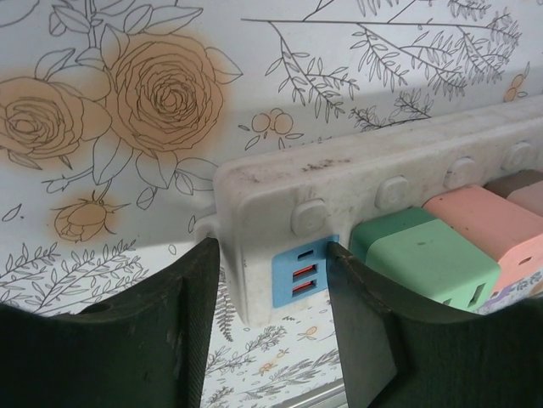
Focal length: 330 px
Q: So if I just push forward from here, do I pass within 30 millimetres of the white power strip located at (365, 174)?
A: no
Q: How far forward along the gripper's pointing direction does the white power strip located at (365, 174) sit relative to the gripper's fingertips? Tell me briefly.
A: Looks like 14 millimetres.
